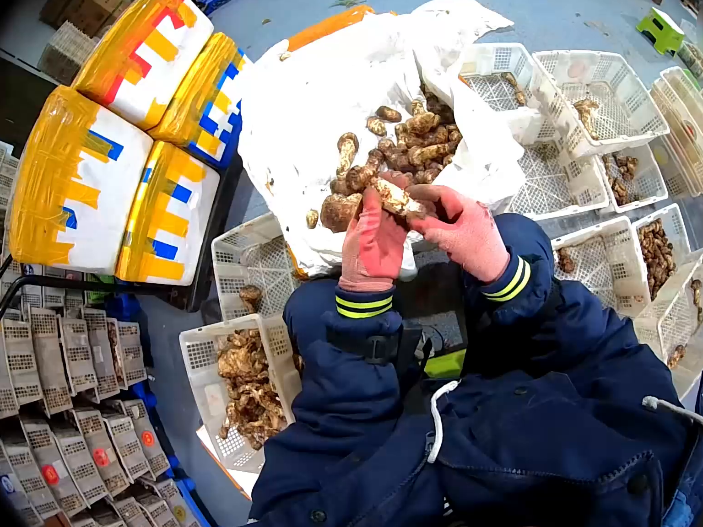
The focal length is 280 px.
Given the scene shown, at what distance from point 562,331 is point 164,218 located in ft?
3.232

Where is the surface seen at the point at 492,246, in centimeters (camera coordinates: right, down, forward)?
(15.1, -1.8, 27.5)

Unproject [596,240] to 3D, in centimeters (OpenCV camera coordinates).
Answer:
(85.5, -7.9, 70.8)

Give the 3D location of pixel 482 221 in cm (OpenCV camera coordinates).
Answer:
(13.8, -4.4, 27.3)

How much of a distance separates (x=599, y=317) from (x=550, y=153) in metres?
0.821

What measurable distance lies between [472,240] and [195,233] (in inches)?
35.42

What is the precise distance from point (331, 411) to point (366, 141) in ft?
1.809

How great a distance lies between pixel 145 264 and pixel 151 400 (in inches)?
36.40

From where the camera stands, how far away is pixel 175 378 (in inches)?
44.22

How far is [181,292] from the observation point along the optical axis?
2.889ft

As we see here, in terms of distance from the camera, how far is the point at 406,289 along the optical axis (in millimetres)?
884

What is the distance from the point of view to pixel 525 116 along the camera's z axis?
666 millimetres

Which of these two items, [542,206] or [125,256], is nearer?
[125,256]

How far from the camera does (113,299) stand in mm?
1109

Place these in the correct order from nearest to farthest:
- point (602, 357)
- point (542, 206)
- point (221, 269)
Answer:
point (602, 357) < point (542, 206) < point (221, 269)

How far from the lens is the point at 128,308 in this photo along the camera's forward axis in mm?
1137

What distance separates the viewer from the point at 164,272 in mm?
755

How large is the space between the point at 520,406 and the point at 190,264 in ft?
3.245

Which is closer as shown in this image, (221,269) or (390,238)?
(390,238)

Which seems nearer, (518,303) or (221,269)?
(518,303)

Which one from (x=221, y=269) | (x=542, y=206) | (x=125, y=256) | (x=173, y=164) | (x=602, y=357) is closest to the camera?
(x=602, y=357)

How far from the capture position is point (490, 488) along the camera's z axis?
12.2cm

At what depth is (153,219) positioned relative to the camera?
2.261 ft
